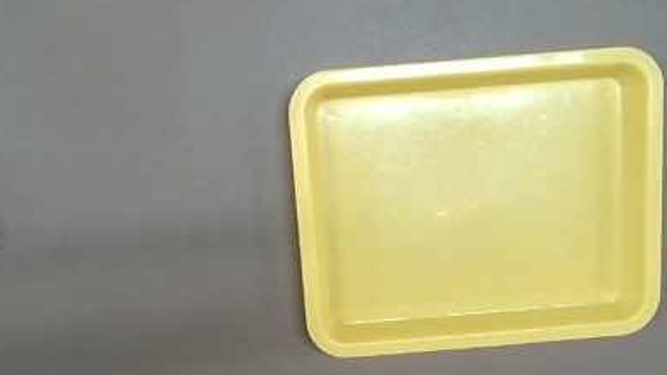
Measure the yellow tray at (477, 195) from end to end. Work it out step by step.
Physical size: about 33.2 cm
Edges: (299, 217), (661, 188)
Size in the image = sqrt((661 - 299)^2 + (217 - 188)^2) = 363 px
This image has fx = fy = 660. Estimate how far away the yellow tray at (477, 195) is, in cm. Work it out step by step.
Distance = focal length * physical size / size in the image = 660 * 33.2 / 363 = 60.4 cm
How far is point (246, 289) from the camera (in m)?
0.635
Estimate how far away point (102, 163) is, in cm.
61.2
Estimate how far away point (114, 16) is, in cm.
58.7
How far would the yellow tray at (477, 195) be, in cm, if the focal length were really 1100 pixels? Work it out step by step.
Distance = focal length * physical size / size in the image = 1100 * 33.2 / 363 = 100.6 cm
